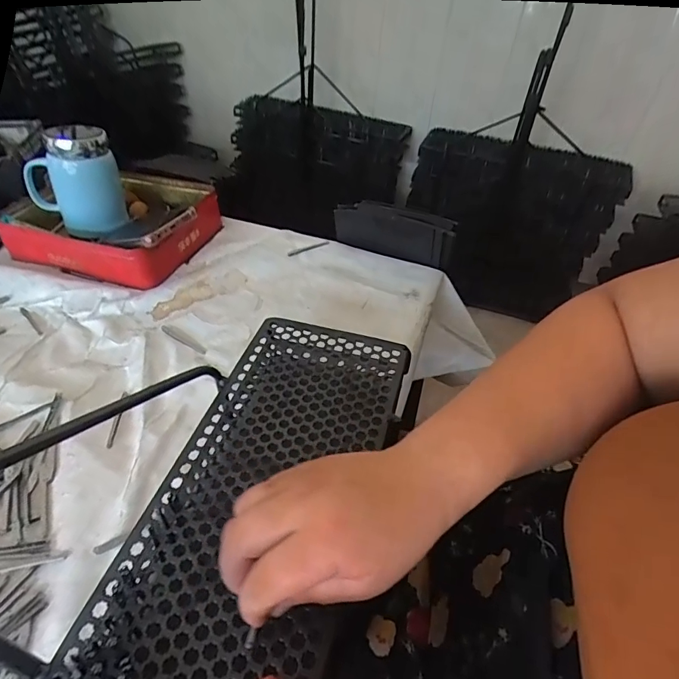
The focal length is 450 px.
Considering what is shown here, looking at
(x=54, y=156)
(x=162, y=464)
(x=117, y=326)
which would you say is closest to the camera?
(x=162, y=464)

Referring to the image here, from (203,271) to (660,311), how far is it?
1.611 feet

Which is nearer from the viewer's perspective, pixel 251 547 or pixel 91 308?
pixel 251 547

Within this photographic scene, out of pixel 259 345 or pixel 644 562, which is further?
pixel 259 345

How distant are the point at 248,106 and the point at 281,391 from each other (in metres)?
1.31

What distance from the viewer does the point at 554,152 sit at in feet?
4.85

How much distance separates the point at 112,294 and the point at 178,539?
0.36 meters

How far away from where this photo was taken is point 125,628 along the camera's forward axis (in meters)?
0.25

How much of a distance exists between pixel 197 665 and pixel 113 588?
0.225 feet

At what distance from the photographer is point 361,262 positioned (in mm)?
638

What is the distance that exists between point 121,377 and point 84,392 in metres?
0.04

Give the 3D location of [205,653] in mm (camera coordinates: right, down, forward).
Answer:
(-74, 174, 246)

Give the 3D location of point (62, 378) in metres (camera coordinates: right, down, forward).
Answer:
(-0.282, 0.040, 0.453)

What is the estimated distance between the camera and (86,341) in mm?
497

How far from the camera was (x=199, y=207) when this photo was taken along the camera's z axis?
697 millimetres

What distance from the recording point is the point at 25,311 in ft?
1.73

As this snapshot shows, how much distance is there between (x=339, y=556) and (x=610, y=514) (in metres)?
0.14

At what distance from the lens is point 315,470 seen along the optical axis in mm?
260

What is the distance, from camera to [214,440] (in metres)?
0.34

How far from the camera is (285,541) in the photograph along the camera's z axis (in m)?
0.23

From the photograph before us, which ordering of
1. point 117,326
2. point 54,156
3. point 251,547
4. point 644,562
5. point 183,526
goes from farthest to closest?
point 54,156 → point 117,326 → point 183,526 → point 251,547 → point 644,562

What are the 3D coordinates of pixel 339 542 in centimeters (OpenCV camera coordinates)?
(0.0, 10.4, 22.7)

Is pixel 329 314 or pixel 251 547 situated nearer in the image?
pixel 251 547
